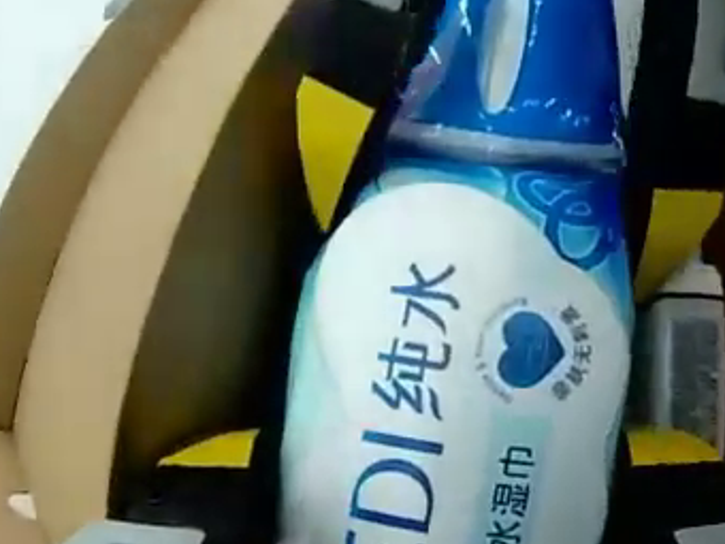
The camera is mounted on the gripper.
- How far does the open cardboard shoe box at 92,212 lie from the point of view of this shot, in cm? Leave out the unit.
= 18.2
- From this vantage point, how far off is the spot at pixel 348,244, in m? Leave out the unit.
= 0.107
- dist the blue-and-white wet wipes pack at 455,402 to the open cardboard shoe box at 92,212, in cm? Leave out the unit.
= 17.9
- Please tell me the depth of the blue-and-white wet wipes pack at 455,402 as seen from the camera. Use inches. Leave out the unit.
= 3.5
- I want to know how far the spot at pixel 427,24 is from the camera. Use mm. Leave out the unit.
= 93
